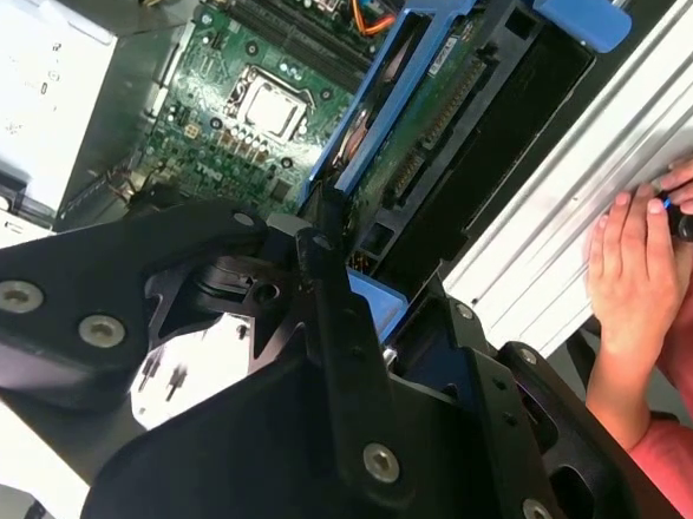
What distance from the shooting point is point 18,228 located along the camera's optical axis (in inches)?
12.30

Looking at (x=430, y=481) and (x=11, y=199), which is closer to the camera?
(x=430, y=481)

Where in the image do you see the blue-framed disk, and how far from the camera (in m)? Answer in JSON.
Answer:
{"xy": [435, 109], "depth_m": 0.117}

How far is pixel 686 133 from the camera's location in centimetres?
47.2

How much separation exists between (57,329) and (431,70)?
0.111 metres

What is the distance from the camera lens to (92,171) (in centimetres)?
35.5

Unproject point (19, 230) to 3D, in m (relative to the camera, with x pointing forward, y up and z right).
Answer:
(0.314, 0.020, -0.224)

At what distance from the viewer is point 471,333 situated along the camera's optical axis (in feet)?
0.403

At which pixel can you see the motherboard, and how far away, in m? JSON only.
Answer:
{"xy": [244, 96], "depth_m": 0.421}

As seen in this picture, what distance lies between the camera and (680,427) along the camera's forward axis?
637mm

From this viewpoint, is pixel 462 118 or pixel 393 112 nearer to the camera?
pixel 462 118

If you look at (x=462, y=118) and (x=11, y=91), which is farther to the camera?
(x=11, y=91)

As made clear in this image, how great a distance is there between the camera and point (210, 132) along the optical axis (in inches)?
17.31

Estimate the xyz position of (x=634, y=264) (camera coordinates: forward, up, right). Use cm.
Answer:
(48.9, -0.6, 30.0)

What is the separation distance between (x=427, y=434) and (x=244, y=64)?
39.7 centimetres

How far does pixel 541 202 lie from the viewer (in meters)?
0.506

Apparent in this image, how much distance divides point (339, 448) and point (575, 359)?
1.015m

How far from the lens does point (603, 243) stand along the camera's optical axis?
509mm
